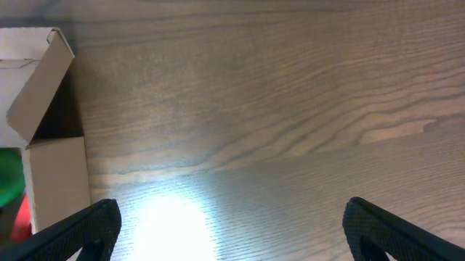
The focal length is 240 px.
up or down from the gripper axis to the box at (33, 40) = up
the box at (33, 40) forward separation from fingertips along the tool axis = 22 centimetres
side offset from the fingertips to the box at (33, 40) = left by 24 centimetres
